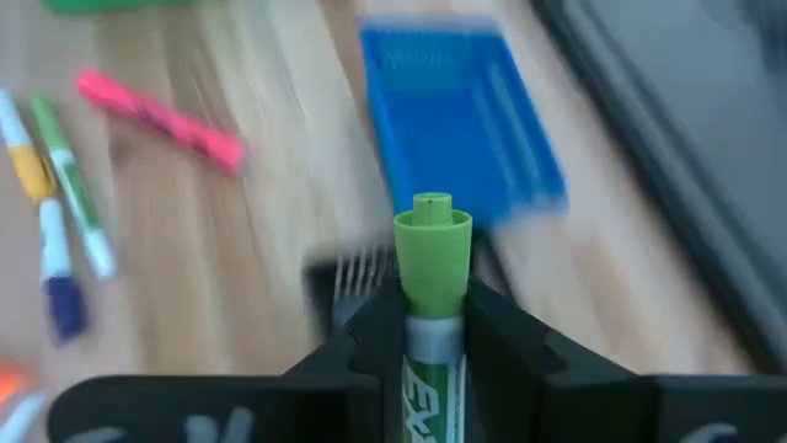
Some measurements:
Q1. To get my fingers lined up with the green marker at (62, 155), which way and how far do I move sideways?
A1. 21.2 cm to the left

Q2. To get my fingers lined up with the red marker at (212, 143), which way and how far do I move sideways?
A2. 13.1 cm to the left

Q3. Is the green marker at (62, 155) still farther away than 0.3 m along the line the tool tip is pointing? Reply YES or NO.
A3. NO

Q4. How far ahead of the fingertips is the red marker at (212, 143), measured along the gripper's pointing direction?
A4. 16.8 cm

